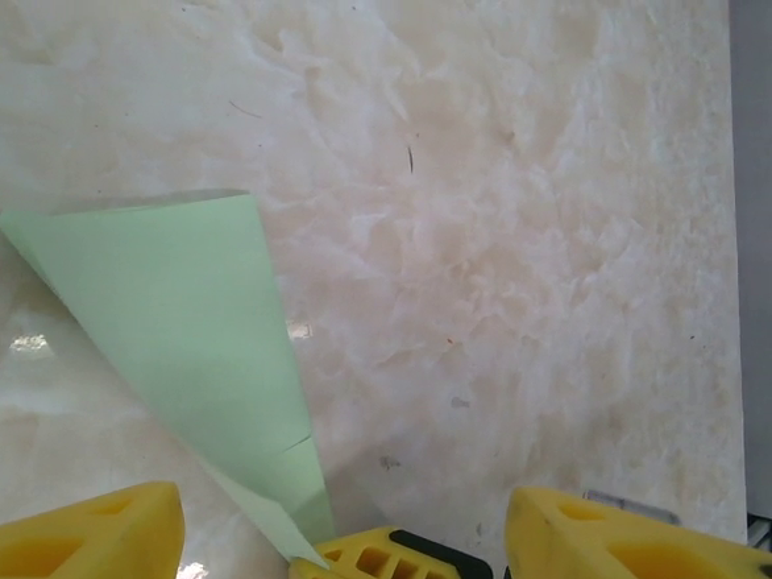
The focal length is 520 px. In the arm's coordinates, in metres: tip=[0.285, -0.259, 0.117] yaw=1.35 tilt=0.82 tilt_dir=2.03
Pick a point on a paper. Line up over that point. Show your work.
Paper: at (170, 289)
Spot straight below the gripper: (147, 428)
Error right in the picture ≈ 0.006 m
Error up in the picture ≈ 0.047 m
Picture right, in the arm's axes = (cos(yaw), sin(yaw)) = (cos(1.35), sin(1.35)) = (0.219, 0.976)
Picture up, in the arm's axes = (-sin(yaw), cos(yaw)) = (-0.976, 0.219)
Move = error right · picture right + error up · picture up = 0.006 · (0.219, 0.976) + 0.047 · (-0.976, 0.219) = (-0.045, 0.016) m
Goal = tip + move = (0.285, -0.259) + (-0.045, 0.016) = (0.240, -0.243) m
Distance to move = √((-0.045)² + 0.016²) = 0.048 m
Lined up already (within 0.02 m)? 0.048 ≥ 0.02, so no
